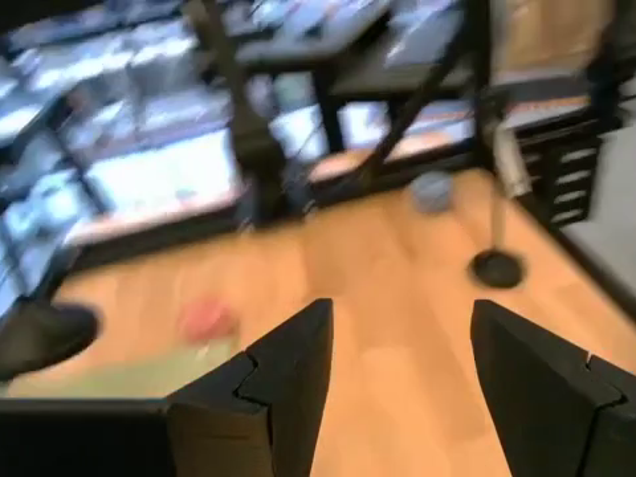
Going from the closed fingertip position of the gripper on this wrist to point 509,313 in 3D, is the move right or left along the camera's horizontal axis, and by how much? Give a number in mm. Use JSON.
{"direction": "right", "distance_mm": 21}

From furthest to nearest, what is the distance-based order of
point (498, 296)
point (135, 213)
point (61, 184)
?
point (61, 184)
point (135, 213)
point (498, 296)

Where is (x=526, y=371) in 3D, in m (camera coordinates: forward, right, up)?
(0.073, 0.038, -0.024)

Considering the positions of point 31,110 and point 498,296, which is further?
point 31,110

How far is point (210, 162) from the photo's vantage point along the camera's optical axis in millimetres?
2988

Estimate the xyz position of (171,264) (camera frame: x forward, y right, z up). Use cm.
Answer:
(70.5, -23.0, -4.1)

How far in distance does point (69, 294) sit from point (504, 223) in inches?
26.41

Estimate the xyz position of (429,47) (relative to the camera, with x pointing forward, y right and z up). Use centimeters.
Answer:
(104.0, 27.8, 47.5)

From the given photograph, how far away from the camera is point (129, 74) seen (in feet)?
10.672

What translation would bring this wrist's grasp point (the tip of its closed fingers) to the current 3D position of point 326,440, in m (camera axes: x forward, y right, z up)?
(0.303, -0.013, -0.174)

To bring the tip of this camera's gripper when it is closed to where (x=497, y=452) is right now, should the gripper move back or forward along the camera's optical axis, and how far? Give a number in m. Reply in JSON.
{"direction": "forward", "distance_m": 0.254}

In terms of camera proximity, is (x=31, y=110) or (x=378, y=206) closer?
(x=378, y=206)

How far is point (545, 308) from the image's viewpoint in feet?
1.542

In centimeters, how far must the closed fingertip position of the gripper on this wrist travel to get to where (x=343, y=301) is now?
44.9

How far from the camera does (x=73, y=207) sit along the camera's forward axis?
9.812 feet

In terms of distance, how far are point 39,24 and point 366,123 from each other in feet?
2.855

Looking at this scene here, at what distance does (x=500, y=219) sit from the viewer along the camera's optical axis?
0.613 metres

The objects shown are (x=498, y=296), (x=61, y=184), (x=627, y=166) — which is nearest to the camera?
(x=498, y=296)

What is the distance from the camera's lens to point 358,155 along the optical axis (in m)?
0.838

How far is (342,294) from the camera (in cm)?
56.4

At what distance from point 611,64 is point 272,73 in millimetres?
709

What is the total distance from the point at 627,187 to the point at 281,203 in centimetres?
202.8

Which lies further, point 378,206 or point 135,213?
point 135,213

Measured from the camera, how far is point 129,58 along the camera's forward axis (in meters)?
3.196

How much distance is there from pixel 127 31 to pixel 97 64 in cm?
32.2

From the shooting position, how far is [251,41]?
1.121 meters

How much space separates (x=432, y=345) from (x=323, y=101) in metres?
0.737
